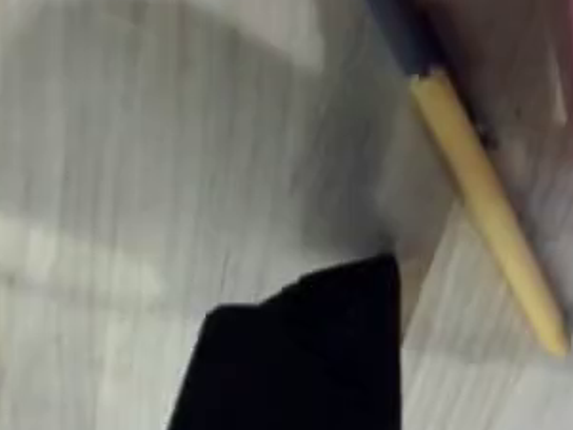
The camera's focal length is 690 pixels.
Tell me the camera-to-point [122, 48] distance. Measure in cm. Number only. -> 17.6
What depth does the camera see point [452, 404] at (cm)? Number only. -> 23.9
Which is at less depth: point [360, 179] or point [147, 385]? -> point [360, 179]
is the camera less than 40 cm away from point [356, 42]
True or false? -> True.
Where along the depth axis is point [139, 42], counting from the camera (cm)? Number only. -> 17.5
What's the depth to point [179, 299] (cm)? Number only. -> 21.2
